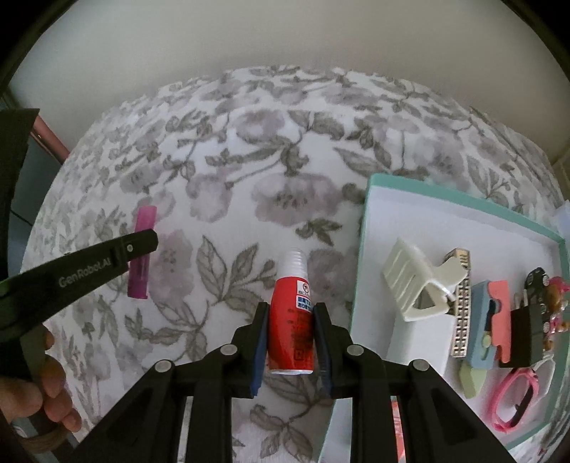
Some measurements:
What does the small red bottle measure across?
0.023 meters
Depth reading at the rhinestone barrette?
0.117 meters
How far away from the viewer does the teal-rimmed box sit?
0.131 meters
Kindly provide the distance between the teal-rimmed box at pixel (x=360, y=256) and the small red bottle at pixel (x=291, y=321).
0.058 meters
